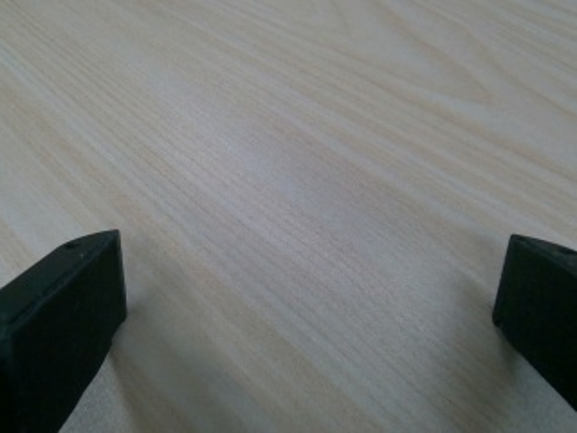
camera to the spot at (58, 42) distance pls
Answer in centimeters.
Depth: 14.0 centimeters.
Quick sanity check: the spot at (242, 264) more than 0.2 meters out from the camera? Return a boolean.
False
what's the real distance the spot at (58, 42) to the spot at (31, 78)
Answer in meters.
Somewhere around 0.019 meters.
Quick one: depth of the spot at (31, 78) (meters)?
Looks like 0.131 meters.
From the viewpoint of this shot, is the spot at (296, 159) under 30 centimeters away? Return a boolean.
True
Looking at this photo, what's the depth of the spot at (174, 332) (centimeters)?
Close to 9.5 centimeters.
